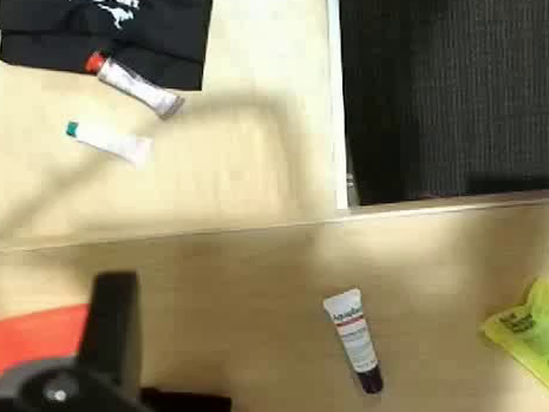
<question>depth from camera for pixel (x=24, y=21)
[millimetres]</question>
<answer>roughly 681 millimetres</answer>
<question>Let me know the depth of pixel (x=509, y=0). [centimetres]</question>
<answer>roughly 135.8 centimetres</answer>
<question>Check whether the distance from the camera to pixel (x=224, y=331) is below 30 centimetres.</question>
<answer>no</answer>
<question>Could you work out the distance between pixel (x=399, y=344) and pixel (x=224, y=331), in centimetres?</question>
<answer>roughly 13.6 centimetres</answer>
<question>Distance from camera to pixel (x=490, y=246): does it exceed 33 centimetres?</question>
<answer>yes</answer>
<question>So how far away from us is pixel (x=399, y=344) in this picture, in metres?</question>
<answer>roughly 0.677 metres</answer>
